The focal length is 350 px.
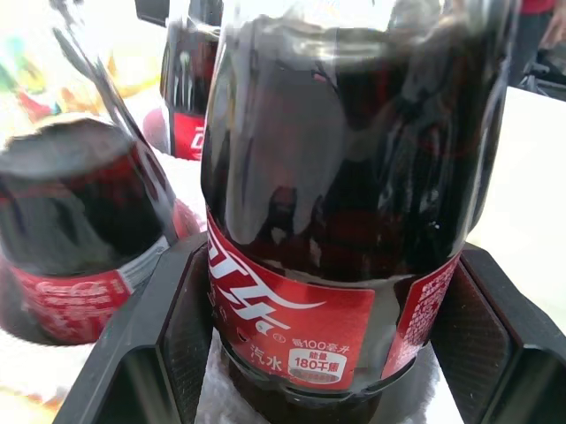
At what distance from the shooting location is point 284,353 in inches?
2.61

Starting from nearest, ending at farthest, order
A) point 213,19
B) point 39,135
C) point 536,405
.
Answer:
point 536,405
point 39,135
point 213,19

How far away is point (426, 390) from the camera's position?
0.090 meters

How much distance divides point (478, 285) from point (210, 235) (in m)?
0.053

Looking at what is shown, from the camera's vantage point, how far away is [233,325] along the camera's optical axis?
0.230ft

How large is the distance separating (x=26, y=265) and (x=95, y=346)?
0.052 m

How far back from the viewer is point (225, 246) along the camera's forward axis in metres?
0.062

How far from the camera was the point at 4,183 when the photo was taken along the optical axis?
3.24 inches

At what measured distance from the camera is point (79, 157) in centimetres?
8.7

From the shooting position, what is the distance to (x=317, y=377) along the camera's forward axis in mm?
68

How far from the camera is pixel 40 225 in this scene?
8.7cm

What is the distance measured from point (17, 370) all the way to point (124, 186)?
0.058 m

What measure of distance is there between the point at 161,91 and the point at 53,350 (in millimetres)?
125

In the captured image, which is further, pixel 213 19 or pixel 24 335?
pixel 213 19

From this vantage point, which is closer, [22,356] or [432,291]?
[432,291]

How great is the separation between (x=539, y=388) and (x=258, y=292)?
0.050 m

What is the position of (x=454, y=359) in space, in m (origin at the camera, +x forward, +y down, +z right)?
(0.074, 0.032, 0.037)

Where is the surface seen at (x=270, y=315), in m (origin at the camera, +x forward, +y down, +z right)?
(0.063, 0.018, -0.002)

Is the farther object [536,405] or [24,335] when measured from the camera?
[24,335]

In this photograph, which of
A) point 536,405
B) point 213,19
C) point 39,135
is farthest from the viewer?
point 213,19

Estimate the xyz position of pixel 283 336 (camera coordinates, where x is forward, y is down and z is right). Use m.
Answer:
(0.064, 0.023, 0.000)

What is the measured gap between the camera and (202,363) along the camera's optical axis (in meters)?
0.077
